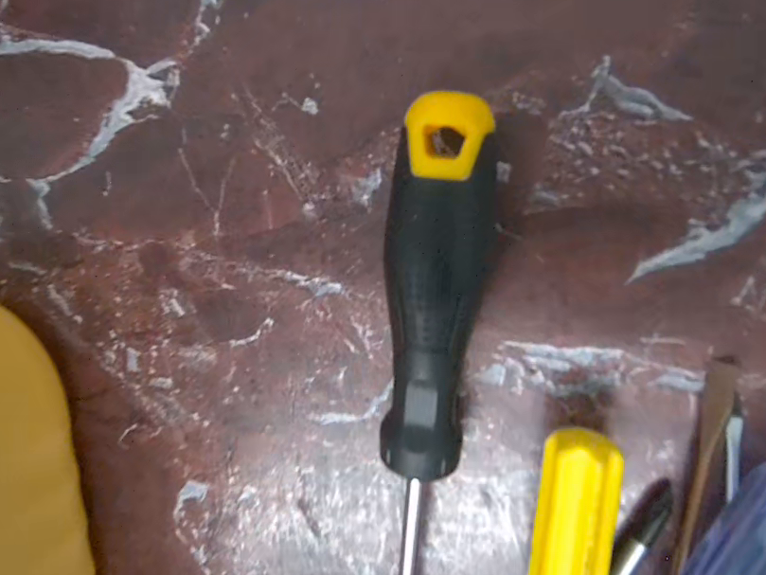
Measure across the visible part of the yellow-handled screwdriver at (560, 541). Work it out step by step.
Physical span ≈ 1.8 cm
Edge pixels: (532, 537), (612, 549)
Apparent span = √((612 − 532)² + (549 − 537)²) = 81 px
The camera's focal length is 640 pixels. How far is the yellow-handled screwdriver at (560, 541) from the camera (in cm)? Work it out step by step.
Depth = focal length × physical span ÷ apparent span = 640 × 1.8 ÷ 81 = 14.2 cm
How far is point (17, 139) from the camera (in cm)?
20.3
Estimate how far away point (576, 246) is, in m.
0.16
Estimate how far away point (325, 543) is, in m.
0.19
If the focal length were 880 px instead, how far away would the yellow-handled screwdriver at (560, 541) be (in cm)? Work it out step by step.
Depth = focal length × physical span ÷ apparent span = 880 × 1.8 ÷ 81 = 19.6 cm
